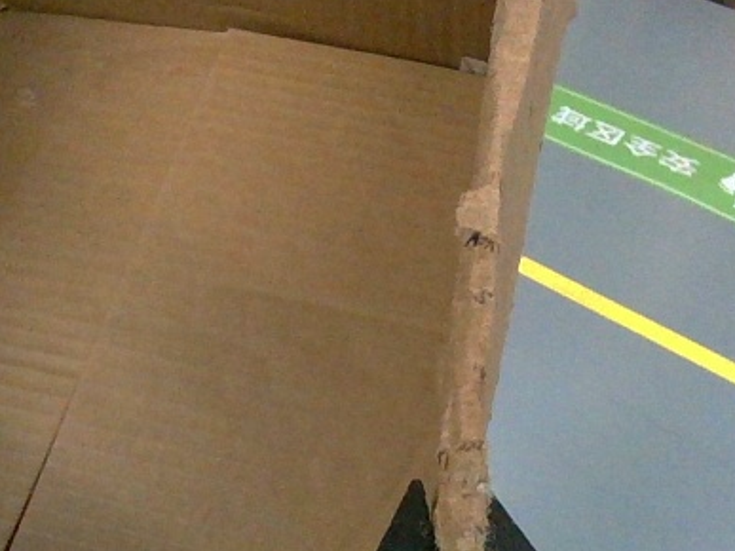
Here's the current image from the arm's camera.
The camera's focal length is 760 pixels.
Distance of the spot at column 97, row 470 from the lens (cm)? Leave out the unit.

27.2

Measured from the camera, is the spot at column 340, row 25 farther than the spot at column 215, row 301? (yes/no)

Yes

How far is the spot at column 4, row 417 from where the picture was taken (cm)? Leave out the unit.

28.5

